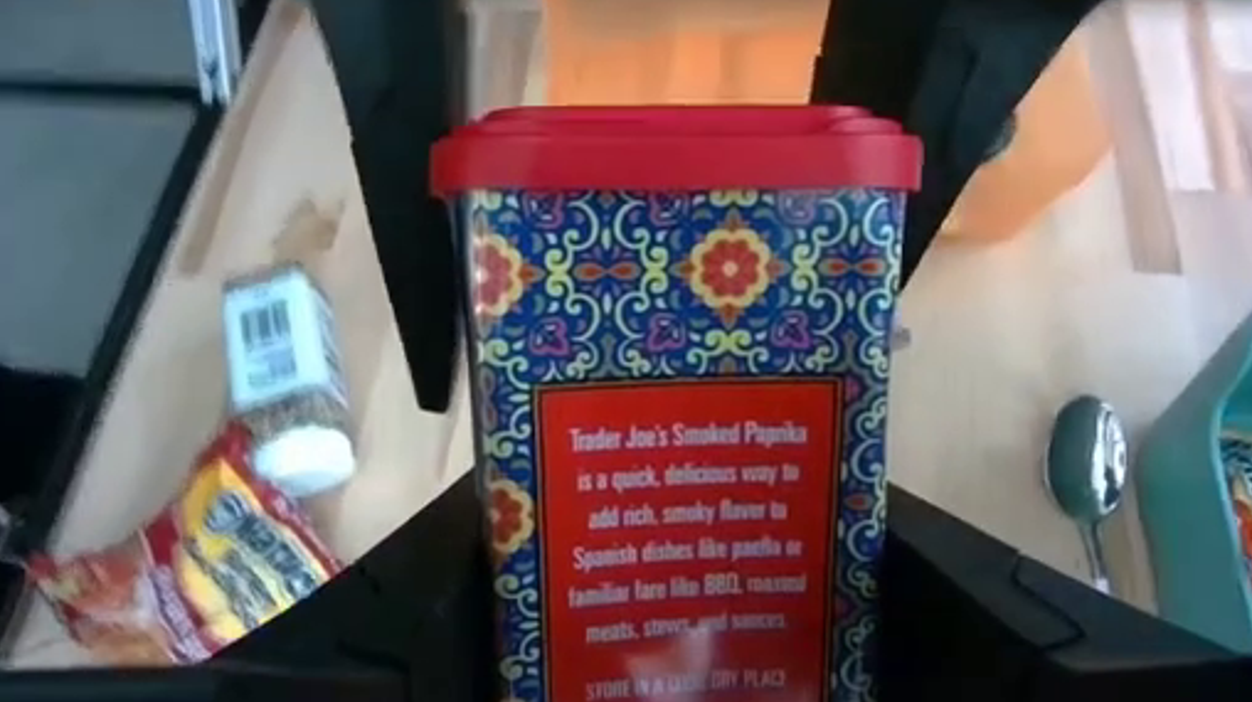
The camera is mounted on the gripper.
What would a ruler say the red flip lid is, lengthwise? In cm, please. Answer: 4.4 centimetres
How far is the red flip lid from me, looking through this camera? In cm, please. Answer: 7.0 centimetres
